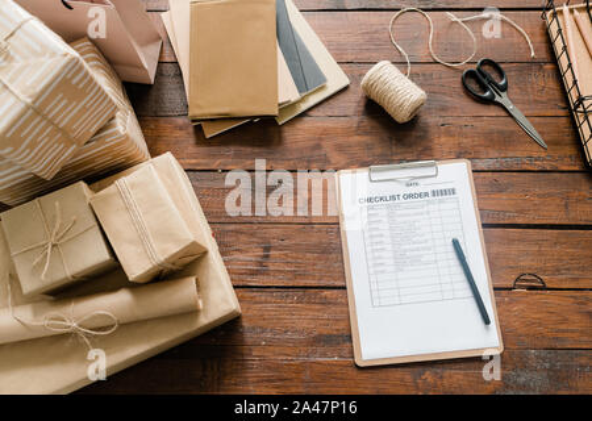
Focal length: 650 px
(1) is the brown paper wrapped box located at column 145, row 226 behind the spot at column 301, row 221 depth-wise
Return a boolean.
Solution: false
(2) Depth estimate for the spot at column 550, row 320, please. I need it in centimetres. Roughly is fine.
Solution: 96 centimetres
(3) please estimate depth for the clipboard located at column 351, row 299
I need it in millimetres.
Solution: 969 millimetres
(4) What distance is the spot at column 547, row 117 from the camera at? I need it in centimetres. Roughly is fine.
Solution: 103 centimetres
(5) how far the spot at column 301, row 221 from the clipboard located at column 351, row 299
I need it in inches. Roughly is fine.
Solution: 6 inches
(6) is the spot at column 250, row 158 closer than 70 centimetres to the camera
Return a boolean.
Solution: false
